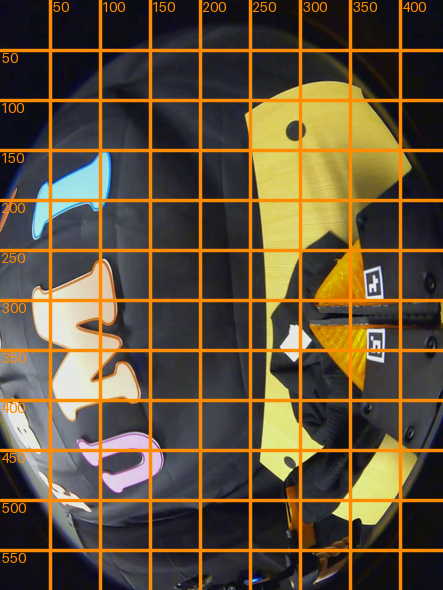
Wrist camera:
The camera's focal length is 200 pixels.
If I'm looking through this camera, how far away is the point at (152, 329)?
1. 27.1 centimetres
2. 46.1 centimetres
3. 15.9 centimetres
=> 2. 46.1 centimetres
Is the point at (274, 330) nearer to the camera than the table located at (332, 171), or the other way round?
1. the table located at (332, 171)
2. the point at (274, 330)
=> 1. the table located at (332, 171)
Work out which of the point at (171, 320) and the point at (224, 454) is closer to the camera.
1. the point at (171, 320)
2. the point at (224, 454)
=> 1. the point at (171, 320)
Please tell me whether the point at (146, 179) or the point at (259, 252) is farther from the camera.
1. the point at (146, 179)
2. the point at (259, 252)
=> 2. the point at (259, 252)
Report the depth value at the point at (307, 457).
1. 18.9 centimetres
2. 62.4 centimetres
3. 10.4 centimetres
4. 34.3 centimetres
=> 4. 34.3 centimetres
